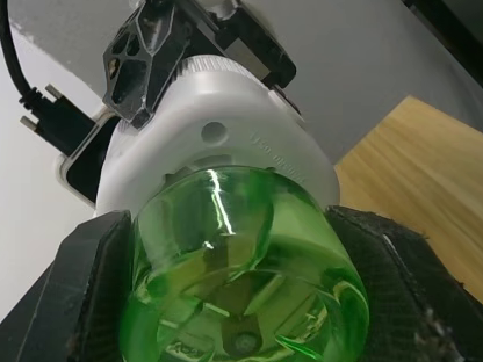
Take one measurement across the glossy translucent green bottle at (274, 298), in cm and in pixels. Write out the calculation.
Real size ≈ 3.9 cm
Opposite edges: (133, 280), (367, 310)
Size in the image = √((367 - 133)² + (310 - 280)²) = 236 px
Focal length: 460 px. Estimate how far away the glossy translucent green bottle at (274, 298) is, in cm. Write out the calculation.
Distance = focal length × real size / size in the image = 460 × 3.9 / 236 = 7.6 cm
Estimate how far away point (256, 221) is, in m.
0.074
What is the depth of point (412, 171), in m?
0.433
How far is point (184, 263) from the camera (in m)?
0.070
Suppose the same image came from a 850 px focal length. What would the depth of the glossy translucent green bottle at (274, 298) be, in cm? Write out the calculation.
Distance = focal length × real size / size in the image = 850 × 3.9 / 236 = 14.0 cm
